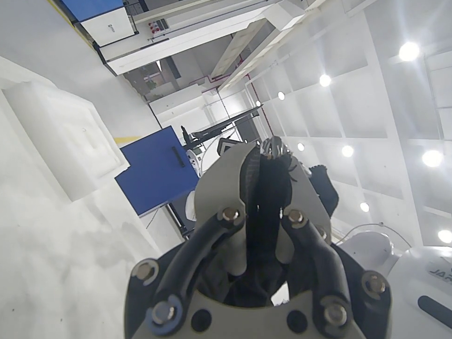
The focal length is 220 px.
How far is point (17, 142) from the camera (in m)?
0.300
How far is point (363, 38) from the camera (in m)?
4.024
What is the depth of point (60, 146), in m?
0.350
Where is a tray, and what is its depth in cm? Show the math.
Pixel: (59, 133)
Edge pixels: (37, 82), (98, 181)
Size in the image = sqrt((98 - 37)^2 + (181 - 82)^2) = 116 px
True size ≈ 18.5 cm
Depth = focal length * true size / size in the image = 220 * 18.5 / 116 = 35.1 cm
